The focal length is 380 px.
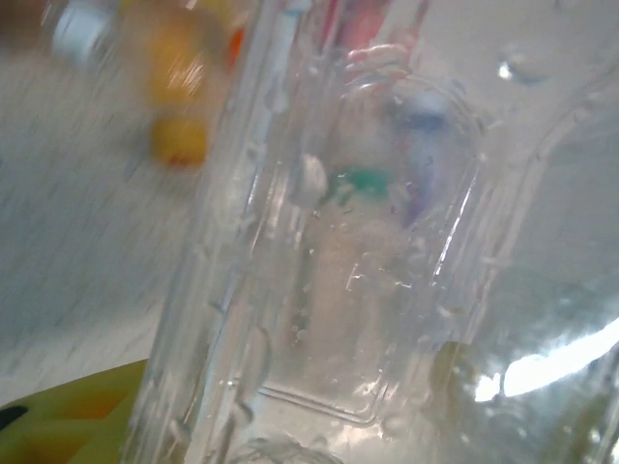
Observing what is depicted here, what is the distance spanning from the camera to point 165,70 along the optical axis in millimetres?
193

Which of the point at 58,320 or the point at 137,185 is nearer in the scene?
the point at 58,320

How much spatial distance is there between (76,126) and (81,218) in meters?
0.056

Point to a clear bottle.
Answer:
(368, 252)

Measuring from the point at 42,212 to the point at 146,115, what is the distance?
0.082 metres

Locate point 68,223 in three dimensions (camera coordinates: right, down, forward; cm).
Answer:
(-13.2, -0.4, 20.5)

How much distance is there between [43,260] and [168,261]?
63 millimetres

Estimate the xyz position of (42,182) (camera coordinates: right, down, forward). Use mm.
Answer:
(-147, -27, 205)

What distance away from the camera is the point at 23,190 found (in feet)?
0.659

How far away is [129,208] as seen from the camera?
21.8 cm

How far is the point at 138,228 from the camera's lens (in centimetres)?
21.7

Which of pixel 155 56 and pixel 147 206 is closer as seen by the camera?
pixel 155 56

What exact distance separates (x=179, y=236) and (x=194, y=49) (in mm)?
104

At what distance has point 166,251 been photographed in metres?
0.220

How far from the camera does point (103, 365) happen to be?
196 millimetres

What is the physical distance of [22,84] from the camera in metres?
0.213

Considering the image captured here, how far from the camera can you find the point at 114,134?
224mm
